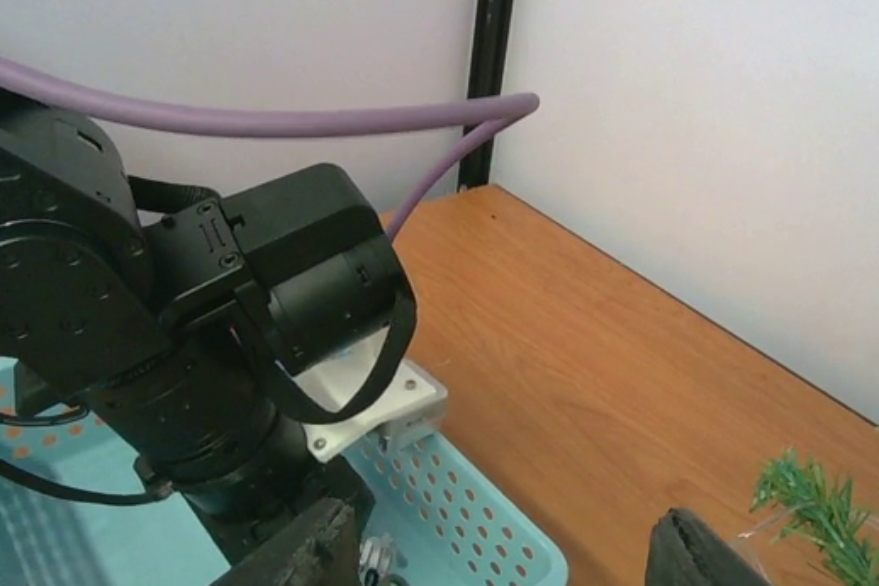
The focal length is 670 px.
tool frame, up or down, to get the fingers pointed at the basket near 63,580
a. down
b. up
a

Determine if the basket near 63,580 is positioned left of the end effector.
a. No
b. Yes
b

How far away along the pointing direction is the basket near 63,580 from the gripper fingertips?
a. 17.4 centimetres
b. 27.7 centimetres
a

